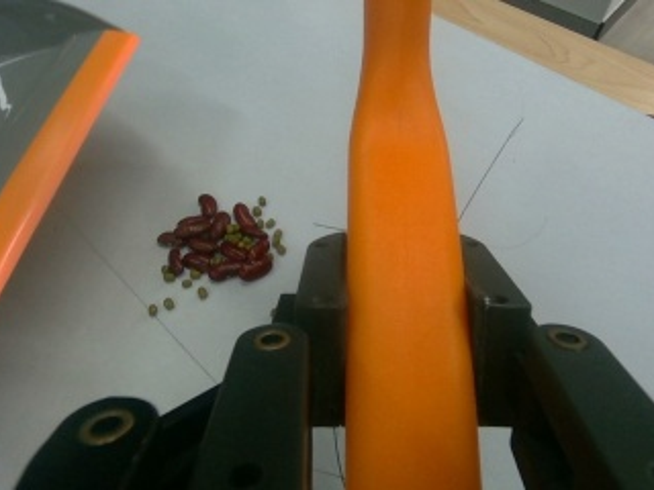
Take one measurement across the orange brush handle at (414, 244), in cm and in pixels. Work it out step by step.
Actual span ~ 2.2 cm
Endpoints: (348, 247), (459, 243)
Apparent span = sqrt((459 - 348)**2 + (247 - 243)**2) = 111 px
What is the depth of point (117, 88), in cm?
28.8
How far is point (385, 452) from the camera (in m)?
0.070
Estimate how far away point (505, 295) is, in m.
0.079
